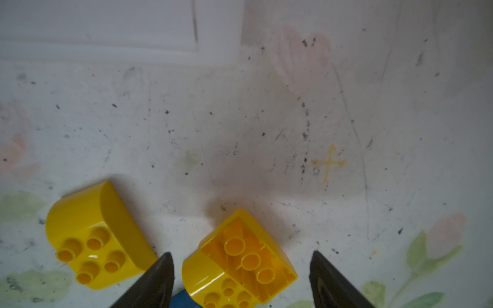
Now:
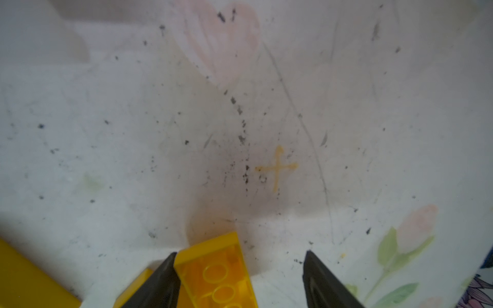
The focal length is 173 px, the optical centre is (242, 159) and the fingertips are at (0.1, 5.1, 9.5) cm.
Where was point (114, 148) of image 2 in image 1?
[211, 134]
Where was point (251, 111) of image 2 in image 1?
[315, 114]
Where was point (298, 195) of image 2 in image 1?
[343, 189]
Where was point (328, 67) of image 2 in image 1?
[379, 84]
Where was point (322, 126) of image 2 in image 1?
[369, 131]
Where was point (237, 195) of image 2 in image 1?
[293, 182]
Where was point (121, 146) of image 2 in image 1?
[216, 132]
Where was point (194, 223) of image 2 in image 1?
[256, 202]
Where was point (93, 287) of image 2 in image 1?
[169, 246]
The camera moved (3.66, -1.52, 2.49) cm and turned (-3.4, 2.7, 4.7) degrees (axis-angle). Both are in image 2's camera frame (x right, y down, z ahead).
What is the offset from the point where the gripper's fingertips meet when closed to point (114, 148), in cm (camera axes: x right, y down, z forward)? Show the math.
Same point in image 1: (211, 134)
Lens distortion: small
With the camera's turn undone = (211, 134) rotated by (3.4, -2.7, -4.7) degrees = (200, 126)
Shift in x = 200 - 114 = 86 px
Pixels from centre = 200 - 242 = -42 px
Depth = (focal length · move right - pixels from centre · move ahead) / shift = (173 · 3.66 - (-42) · 2.49) / 86 = (633.18 - (-104.58)) / 86 = 737.76 / 86 = 8.6 cm
Right of the camera = (x - centre x) · depth / focal length = (114 - 242) · 8.6 / 173 = -6.4 cm
Down from the camera = (y - centre y) · depth / focal length = (148 - 159) · 8.6 / 173 = -0.5 cm
From the fingertips = (right, down, depth) - fingertips = (-6.4, -0.5, 8.6) - (0.1, 5.1, 9.5) = (-6.5, -5.6, -0.9) cm
Would the fingertips close on that exact spot? no
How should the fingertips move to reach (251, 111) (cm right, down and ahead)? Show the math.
Same point in image 1: (315, 114)
Lens distortion: small
With the camera's turn undone = (315, 114) rotated by (3.4, -2.7, -4.7) degrees = (302, 98)
Shift in x = 302 - 251 = 51 px
Pixels from centre = 302 - 242 = 60 px
Depth = (focal length · move right - pixels from centre · move ahead) / shift = (173 · 3.66 - 60 · 2.49) / 51 = (633.18 - 149.4) / 51 = 483.78 / 51 = 9.5 cm
Right of the camera = (x - centre x) · depth / focal length = (251 - 242) · 9.5 / 173 = 0.5 cm
Down from the camera = (y - centre y) · depth / focal length = (111 - 159) · 9.5 / 173 = -2.6 cm
From the fingertips = (right, down, depth) - fingertips = (0.5, -2.6, 9.5) - (0.1, 5.1, 9.5) = (0.4, -7.7, 0.0) cm
Would the fingertips close on that exact spot? no
